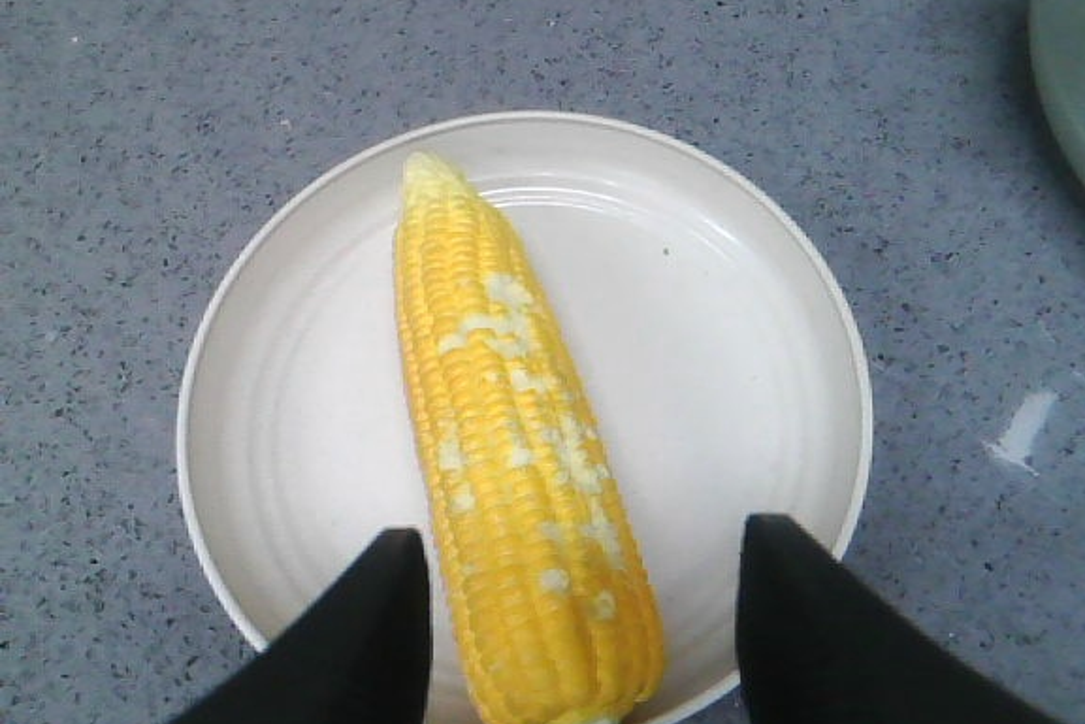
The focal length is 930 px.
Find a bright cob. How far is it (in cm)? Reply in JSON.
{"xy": [550, 596], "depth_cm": 20.4}
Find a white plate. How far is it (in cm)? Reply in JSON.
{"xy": [709, 323], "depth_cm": 28.6}
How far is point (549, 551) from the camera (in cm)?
21.0
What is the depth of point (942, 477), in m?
0.27
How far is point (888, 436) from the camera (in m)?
0.28
